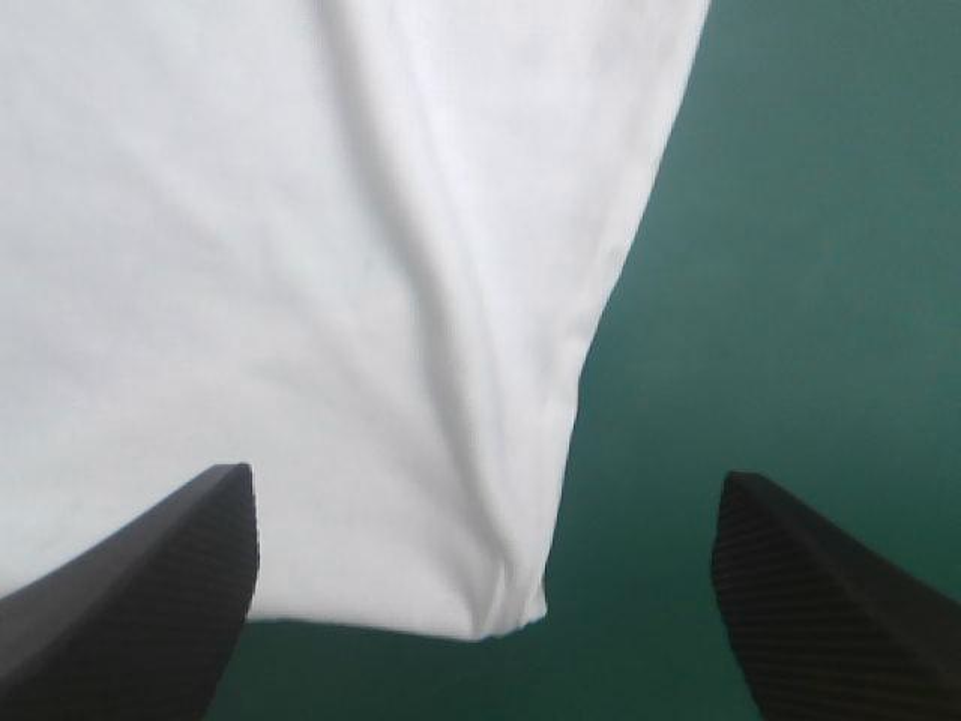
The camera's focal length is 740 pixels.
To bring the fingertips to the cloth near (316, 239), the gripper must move 51 mm left, 18 mm up and 116 mm forward.
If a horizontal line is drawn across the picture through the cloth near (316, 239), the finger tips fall below it.
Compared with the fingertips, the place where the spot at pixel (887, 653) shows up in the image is lower.
